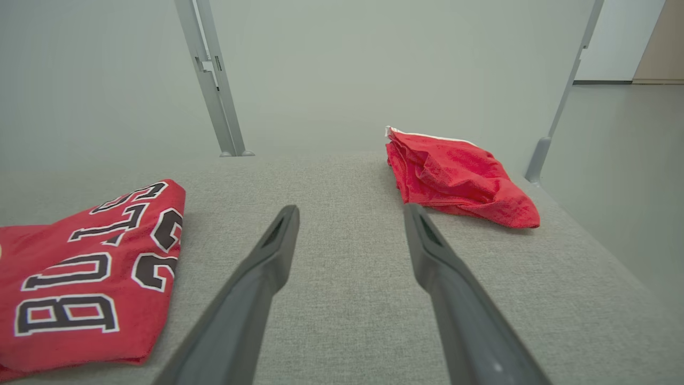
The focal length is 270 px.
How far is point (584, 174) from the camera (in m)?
1.63
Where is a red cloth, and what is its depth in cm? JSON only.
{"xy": [452, 177], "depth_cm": 28.7}
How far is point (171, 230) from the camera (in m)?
0.25
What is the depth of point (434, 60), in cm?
68.8
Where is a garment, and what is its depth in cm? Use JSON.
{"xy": [88, 265], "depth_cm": 19.3}
